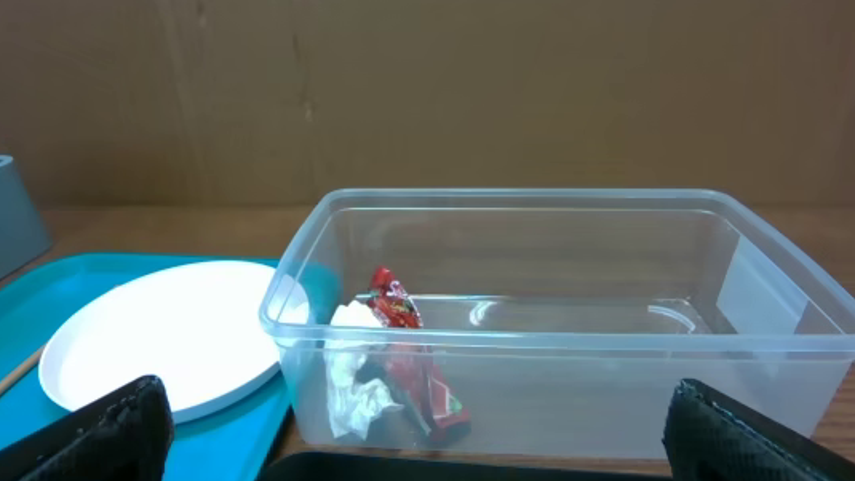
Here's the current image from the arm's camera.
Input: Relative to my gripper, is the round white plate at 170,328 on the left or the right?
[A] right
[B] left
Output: [B] left
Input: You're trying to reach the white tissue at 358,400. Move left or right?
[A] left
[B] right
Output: [A] left
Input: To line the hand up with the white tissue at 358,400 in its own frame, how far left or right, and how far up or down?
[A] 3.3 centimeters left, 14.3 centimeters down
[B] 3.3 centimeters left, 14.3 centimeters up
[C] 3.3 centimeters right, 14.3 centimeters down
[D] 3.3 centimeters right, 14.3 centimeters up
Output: [A] 3.3 centimeters left, 14.3 centimeters down
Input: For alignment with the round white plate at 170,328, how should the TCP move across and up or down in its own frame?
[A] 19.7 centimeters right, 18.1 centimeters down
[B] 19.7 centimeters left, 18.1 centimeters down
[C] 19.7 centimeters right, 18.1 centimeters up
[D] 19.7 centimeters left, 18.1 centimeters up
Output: [B] 19.7 centimeters left, 18.1 centimeters down
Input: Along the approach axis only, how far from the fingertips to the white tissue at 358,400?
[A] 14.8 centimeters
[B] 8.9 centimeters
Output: [A] 14.8 centimeters
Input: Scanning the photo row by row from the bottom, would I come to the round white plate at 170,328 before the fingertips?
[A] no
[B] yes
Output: [A] no
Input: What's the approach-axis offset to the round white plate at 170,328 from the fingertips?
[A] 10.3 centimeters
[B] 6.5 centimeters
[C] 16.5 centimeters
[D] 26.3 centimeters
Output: [D] 26.3 centimeters
